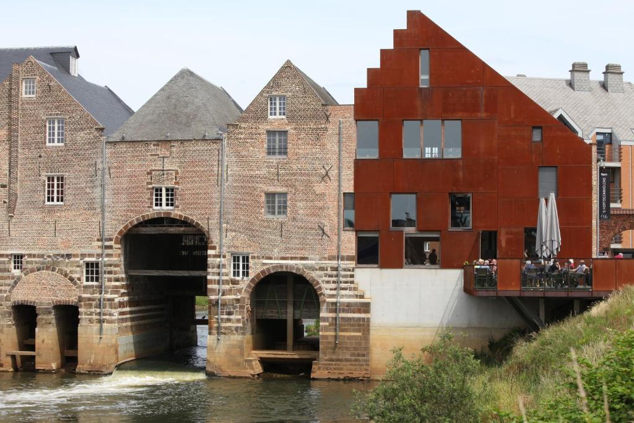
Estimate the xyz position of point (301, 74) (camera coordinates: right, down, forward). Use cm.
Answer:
(-66, -578, 3816)

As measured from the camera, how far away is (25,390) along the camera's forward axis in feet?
118

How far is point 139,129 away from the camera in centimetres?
4000

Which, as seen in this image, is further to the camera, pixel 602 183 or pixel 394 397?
pixel 602 183

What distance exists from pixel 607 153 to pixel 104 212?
2603 centimetres

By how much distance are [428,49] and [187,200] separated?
12.0 metres

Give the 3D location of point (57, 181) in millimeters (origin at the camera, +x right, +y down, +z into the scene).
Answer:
(-11504, -1344, 40156)

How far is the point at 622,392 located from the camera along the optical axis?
14094 millimetres

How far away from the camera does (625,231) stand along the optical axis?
1868 inches

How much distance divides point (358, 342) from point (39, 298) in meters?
14.3

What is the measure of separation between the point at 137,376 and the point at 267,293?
6621 millimetres

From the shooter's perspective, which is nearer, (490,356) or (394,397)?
(394,397)

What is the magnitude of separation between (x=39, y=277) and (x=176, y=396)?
9669 millimetres

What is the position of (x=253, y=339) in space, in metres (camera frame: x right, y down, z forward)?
(-2.73, 5.50, 39.06)

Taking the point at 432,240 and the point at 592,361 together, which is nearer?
the point at 592,361

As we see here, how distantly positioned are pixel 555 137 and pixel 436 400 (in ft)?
56.9

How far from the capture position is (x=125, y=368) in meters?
39.4

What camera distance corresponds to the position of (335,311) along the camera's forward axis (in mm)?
37156

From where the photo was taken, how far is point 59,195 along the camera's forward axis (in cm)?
4016

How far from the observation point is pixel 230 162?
127ft

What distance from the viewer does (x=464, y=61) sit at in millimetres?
37062
